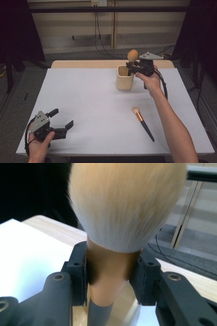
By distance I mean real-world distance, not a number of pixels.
Estimate the distance that separates the spot at (x=162, y=248) and the spot at (x=22, y=178).
=> 146.4 centimeters
Depth of the spot at (x=124, y=243) from the viewer?
=> 6.9 centimeters
Is the spot at (x=146, y=311) more than 30 centimeters from where the picture was taken? Write 1 for yes and 0 for no.
=> 0
farther from camera: the spot at (x=167, y=266) or the spot at (x=22, y=178)?
=> The spot at (x=22, y=178)
Would you say the spot at (x=162, y=248) lies more than 100 centimeters from where the camera is? Write 1 for yes and 0 for no.
=> 1
The spot at (x=203, y=295) closer than 40 centimeters to the lens? Write 1 for yes and 0 for no.
=> 1
Work out how far the spot at (x=188, y=262) is from the camera's viewpoint.
=> 135.6 centimeters
